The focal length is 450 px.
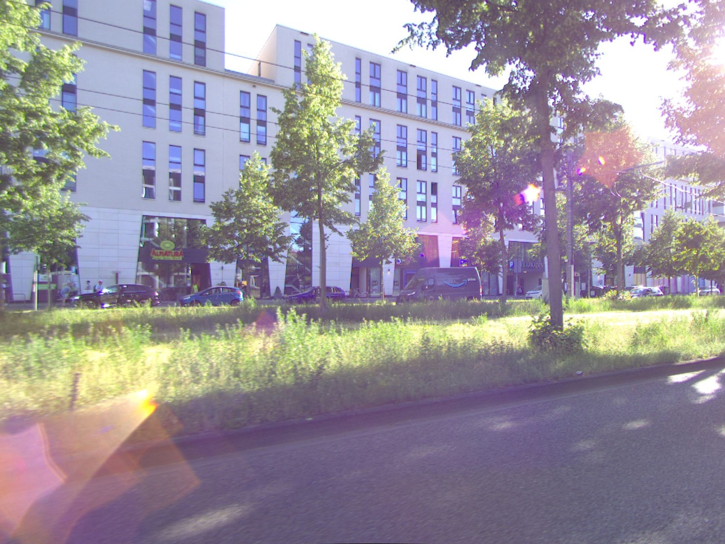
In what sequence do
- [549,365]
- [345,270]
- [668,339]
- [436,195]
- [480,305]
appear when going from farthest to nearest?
[436,195] → [345,270] → [480,305] → [668,339] → [549,365]

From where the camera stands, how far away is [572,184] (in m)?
30.5

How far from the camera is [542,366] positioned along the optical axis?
6.38 meters

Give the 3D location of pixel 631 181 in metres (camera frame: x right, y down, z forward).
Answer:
(16.18, -5.26, 26.38)

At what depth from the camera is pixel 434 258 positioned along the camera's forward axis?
2035 inches

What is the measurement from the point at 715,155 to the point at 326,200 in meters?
13.2

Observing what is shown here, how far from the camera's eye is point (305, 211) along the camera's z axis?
1684cm

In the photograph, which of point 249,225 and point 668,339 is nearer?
point 668,339

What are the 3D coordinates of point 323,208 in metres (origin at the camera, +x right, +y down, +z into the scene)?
(-1.56, -2.43, 17.86)

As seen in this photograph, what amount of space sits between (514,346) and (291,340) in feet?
13.1

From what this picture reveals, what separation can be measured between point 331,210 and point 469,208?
24.6ft

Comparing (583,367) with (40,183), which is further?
(40,183)

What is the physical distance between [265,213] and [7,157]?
1473cm

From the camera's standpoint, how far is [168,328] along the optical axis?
498 inches

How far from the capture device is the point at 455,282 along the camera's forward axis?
29664 mm

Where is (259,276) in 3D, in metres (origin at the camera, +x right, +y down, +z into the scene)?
(-9.64, 0.40, 42.14)

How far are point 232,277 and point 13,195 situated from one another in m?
25.9

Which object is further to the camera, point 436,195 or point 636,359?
point 436,195

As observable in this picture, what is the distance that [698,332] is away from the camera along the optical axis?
10.9 meters

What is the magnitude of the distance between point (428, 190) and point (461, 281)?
2379 centimetres

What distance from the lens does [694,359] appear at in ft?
25.3

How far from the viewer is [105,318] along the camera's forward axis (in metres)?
13.5

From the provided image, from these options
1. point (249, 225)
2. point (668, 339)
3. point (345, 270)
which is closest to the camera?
point (668, 339)
